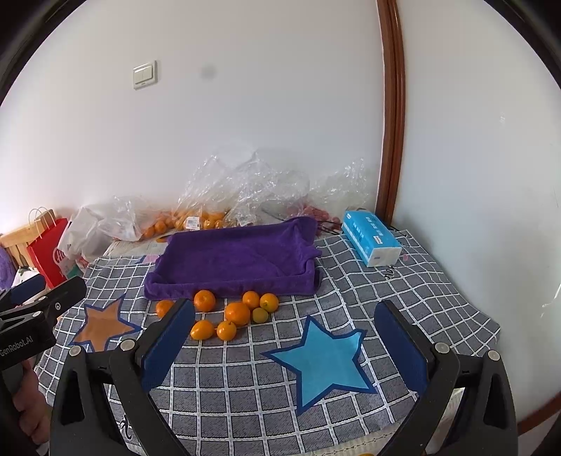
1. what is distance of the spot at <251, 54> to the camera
45.6 centimeters.
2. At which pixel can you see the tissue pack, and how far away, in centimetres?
<372, 242>, 43.7 centimeters
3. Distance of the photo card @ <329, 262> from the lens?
I don't see any photo card in this image.
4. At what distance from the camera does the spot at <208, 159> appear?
52.7 centimeters from the camera.
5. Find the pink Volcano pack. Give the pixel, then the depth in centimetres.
I can't spot any pink Volcano pack.
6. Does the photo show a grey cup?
no
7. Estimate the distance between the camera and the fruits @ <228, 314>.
The camera is 32.8 centimeters from the fruits @ <228, 314>.
